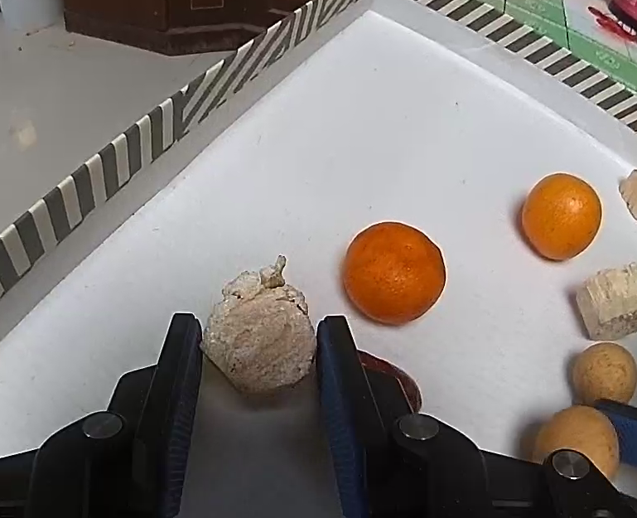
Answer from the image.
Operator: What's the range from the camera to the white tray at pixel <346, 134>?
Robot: Depth: 20.5 centimetres.
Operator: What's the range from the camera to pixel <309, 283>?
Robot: Depth: 16.1 centimetres.
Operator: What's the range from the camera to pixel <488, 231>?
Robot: Depth: 19.4 centimetres.
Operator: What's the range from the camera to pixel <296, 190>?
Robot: Depth: 18.1 centimetres.
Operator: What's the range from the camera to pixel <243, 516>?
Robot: Depth: 11.8 centimetres.
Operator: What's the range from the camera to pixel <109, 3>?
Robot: Depth: 133.5 centimetres.
